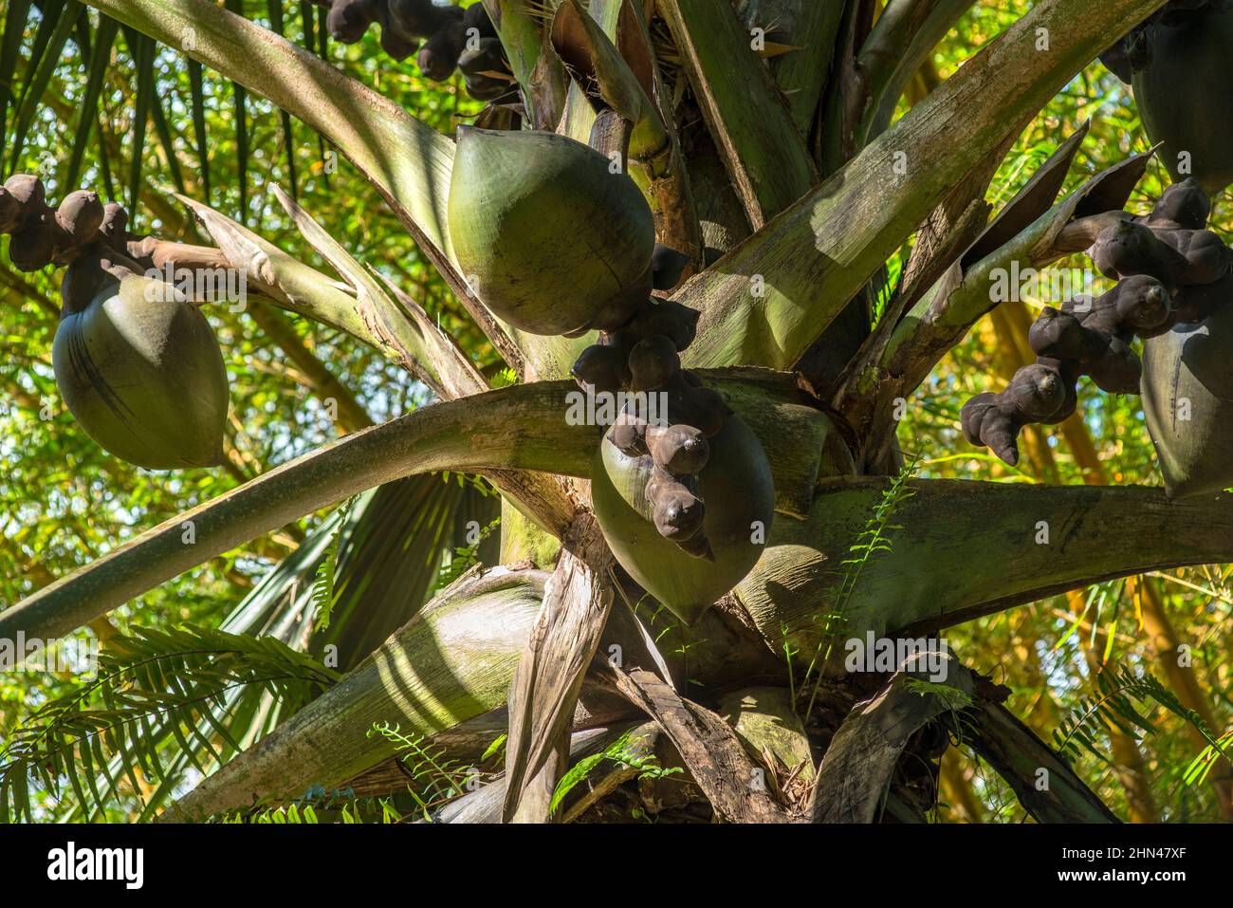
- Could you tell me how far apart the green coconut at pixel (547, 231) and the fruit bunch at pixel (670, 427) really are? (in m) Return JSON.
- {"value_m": 0.37}
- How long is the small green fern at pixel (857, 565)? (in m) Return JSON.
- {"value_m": 0.53}
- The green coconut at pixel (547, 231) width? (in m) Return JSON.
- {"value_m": 0.38}
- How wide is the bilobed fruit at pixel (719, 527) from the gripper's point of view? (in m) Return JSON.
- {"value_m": 0.29}
